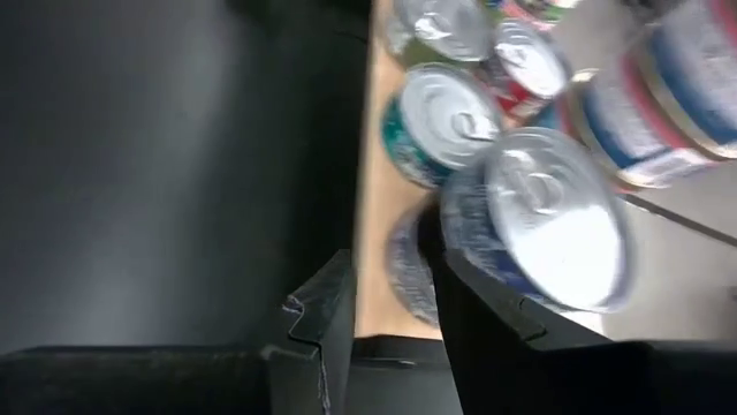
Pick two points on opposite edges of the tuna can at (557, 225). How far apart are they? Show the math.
True span ~ 8.9 cm
Endpoints: (468, 166), (630, 274)
Apparent span = sqrt((630 - 468)**2 + (274 - 166)**2) = 195 px
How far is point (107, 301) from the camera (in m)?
0.283
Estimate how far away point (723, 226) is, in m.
2.413
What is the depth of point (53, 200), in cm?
29.2
